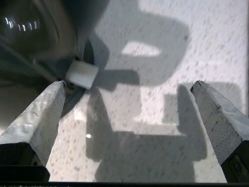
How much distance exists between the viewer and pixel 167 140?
0.147 meters

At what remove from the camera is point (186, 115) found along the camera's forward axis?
0.497 ft

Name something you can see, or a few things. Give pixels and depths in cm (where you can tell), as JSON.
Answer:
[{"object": "small white block", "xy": [82, 74], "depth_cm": 14.0}, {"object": "electric kettle", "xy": [13, 34]}]

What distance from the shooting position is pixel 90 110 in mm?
164

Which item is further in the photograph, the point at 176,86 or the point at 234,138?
the point at 176,86

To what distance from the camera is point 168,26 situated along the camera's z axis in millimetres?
182

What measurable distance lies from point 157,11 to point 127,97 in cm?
10.4

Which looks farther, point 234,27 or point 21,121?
point 234,27

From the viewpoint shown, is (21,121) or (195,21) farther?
(195,21)

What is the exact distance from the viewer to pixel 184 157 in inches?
5.56

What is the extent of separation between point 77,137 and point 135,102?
6.5 centimetres

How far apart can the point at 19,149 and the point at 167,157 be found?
0.114 metres

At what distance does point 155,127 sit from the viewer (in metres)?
0.151

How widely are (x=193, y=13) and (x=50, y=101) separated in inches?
6.65

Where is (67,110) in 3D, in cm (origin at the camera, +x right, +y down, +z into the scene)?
(-5.7, 1.7, 16.6)

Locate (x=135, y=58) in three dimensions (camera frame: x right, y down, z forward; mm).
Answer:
(11, -36, 175)

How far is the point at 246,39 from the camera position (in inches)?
6.47

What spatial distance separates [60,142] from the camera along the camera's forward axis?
157 mm
